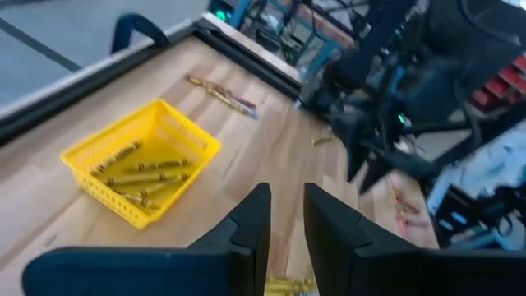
Give me the position of the yellow-gold crayon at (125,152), taking the gripper's closed fingertip point as the reference, in millimeters along the camera axes (x right, y down, z forward).
-191, -16, 234

